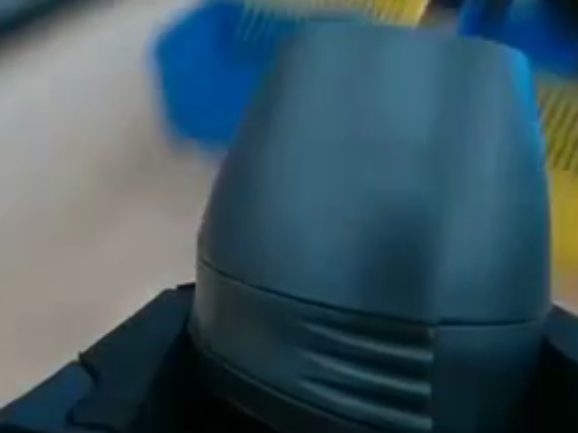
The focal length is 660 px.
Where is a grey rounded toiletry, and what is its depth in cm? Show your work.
Location: (369, 200)
Opposite edges: (196, 283), (548, 283)
Size in pixels = 548 - 196 = 352 px
Actual size ~ 4.3 cm
Distance from the camera = focal length * actual size / size in pixels = 660 * 4.3 / 352 = 8.1 cm
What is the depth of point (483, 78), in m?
0.079
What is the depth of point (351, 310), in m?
0.073
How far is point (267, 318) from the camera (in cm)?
7.6
